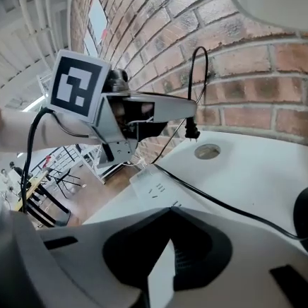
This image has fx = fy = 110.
[INFO] estimated 3D distance, point (x=236, y=138) to the white table at (x=265, y=177): 4.9 inches.
[INFO] estimated 3D distance, point (x=198, y=89) to point (x=99, y=106): 9.6 inches.
[INFO] estimated 3D distance, point (x=90, y=214) to point (x=218, y=95): 68.4 inches.
